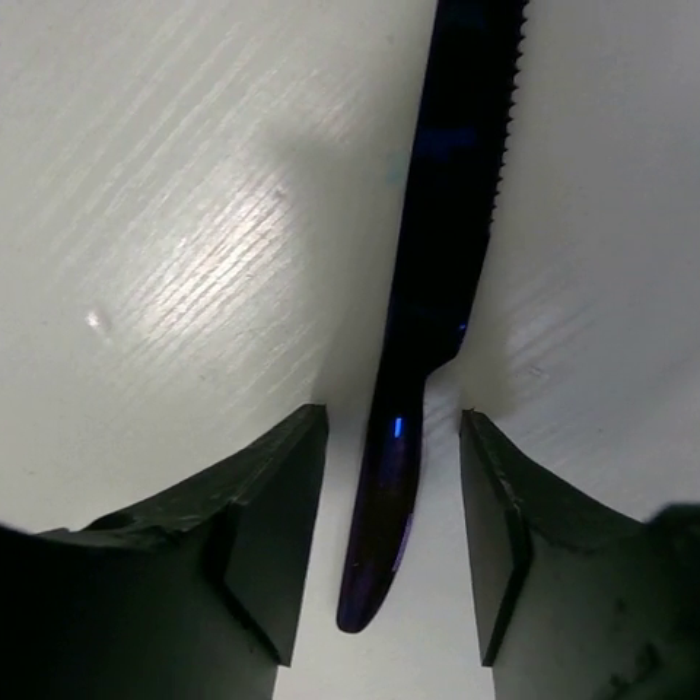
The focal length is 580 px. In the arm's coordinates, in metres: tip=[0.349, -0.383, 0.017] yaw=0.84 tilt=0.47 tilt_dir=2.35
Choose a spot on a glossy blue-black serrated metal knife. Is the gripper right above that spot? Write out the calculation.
Glossy blue-black serrated metal knife: pixel (460, 139)
Spot straight below the gripper: (389, 419)
Error right in the image ≈ 0.015 m
Error up in the image ≈ 0.069 m
Image right, in the arm's axes = (cos(yaw), sin(yaw)) = (cos(0.84), sin(0.84)) = (0.667, 0.745)
Image up, in the arm's axes = (-sin(yaw), cos(yaw)) = (-0.745, 0.667)
Move = error right × image right + error up × image up = 0.015 × (0.667, 0.745) + 0.069 × (-0.745, 0.667) = (-0.041, 0.057) m
New position = tip + move = (0.349, -0.383) + (-0.041, 0.057) = (0.308, -0.326) m
Distance to move = √((-0.041)² + 0.057²) = 0.070 m
Lined up (within 0.02 m)? 0.070 ≥ 0.02, so no
